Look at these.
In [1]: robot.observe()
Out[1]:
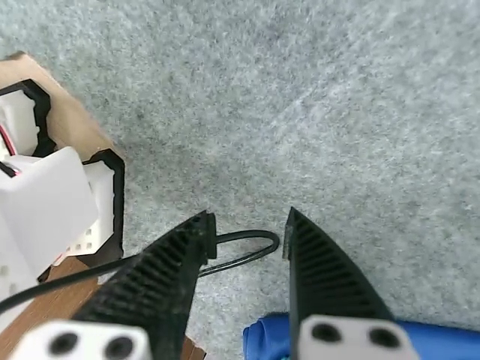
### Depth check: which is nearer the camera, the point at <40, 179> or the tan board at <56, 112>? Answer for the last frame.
point at <40, 179>

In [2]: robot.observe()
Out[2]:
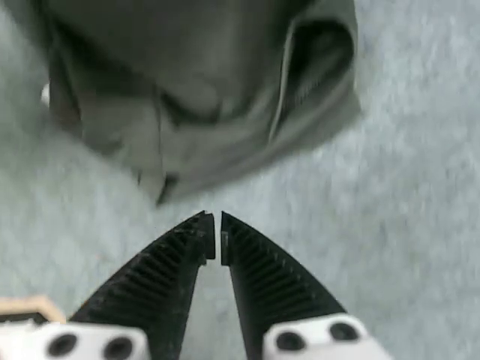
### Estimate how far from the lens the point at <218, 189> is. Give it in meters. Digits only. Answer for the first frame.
0.178

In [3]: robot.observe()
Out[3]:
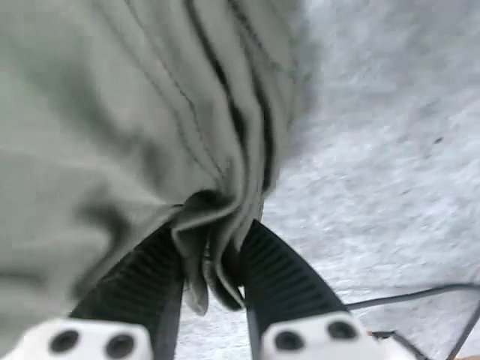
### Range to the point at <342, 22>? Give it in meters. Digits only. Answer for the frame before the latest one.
0.196

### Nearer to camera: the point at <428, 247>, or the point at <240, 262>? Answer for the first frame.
point at <428, 247>

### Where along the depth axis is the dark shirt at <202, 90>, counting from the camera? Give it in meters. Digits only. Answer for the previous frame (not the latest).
0.201

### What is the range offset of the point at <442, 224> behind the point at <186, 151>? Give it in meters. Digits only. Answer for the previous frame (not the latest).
0.034

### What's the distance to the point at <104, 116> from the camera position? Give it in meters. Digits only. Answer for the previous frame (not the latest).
0.201

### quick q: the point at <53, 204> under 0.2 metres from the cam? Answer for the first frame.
Yes.

